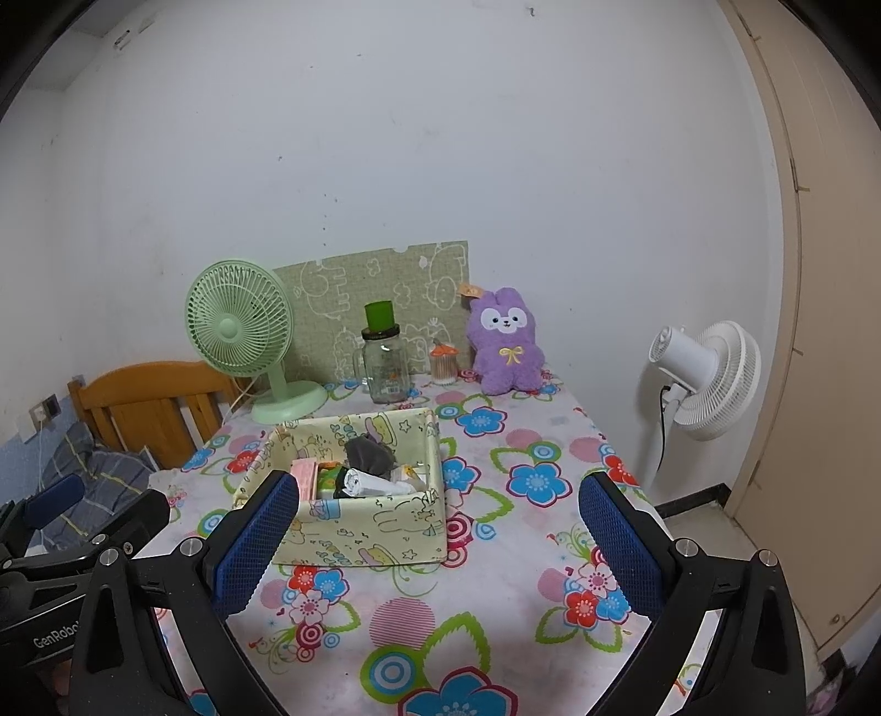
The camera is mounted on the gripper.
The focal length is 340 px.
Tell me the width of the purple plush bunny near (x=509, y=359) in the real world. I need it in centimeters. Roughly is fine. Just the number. 12
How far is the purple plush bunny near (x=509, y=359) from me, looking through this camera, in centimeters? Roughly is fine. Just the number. 61
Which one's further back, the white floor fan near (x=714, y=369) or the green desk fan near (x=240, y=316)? white floor fan
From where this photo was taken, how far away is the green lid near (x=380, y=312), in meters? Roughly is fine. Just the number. 0.59
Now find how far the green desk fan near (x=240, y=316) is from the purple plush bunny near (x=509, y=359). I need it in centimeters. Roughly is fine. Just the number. 48
